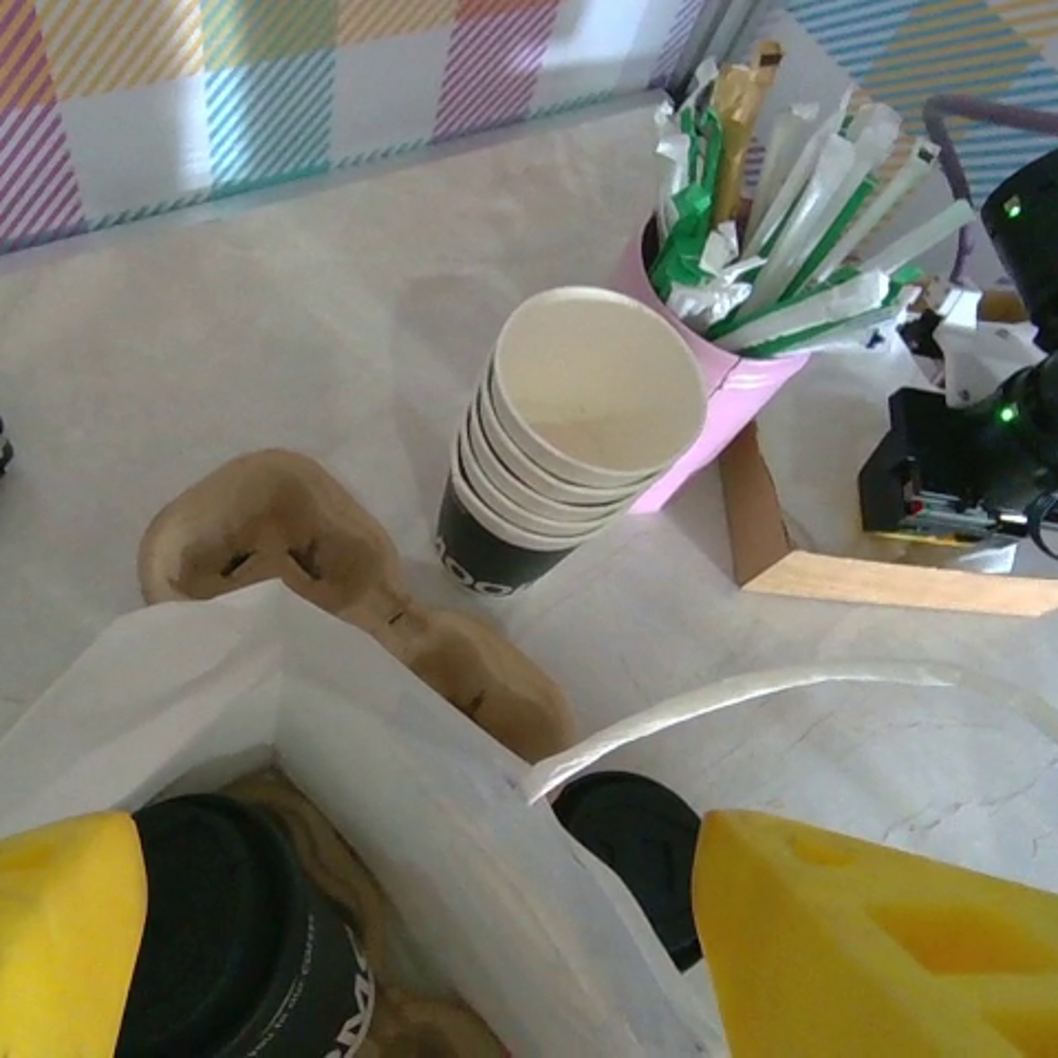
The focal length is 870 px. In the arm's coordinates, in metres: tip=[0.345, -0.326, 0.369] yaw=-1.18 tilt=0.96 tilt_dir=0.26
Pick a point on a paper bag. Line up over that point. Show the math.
Paper bag: pixel (382, 730)
Going straight down, the gripper lands at: (294, 944)
Gap right in the picture ≈ 0.016 m
Gap up in the picture ≈ 0.050 m
Picture right, in the arm's axes = (cos(yaw), sin(yaw)) = (cos(-1.18), sin(-1.18)) = (0.381, -0.925)
Picture up, in the arm's axes = (-sin(yaw), cos(yaw)) = (0.925, 0.381)
Move = gap right × picture right + gap up × picture up = 0.016 × (0.381, -0.925) + 0.050 × (0.925, 0.381) = (0.052, 0.004) m
Goal = tip + move = (0.345, -0.326) + (0.052, 0.004) = (0.397, -0.322) m
Distance to move = √(0.052² + 0.004²) = 0.052 m
Lined up to begin with (within 0.02 m)? 0.052 ≥ 0.02, so no
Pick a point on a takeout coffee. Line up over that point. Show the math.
Takeout coffee: pixel (225, 902)
Going straight down, the gripper lands at: (294, 944)
Gap right in the picture ≈ -0.021 m
Gap up in the picture ≈ 0.011 m
Picture right, in the arm's axes = (cos(yaw), sin(yaw)) = (cos(-1.18), sin(-1.18)) = (0.381, -0.925)
Picture up, in the arm's axes = (-sin(yaw), cos(yaw)) = (0.925, 0.381)
Move = gap right × picture right + gap up × picture up = -0.021 × (0.381, -0.925) + 0.011 × (0.925, 0.381) = (0.002, 0.024) m
Goal = tip + move = (0.345, -0.326) + (0.002, 0.024) = (0.347, -0.302) m
Distance to move = √(0.002² + 0.024²) = 0.024 m
Lined up to begin with (within 0.02 m)? 0.024 ≥ 0.02, so no
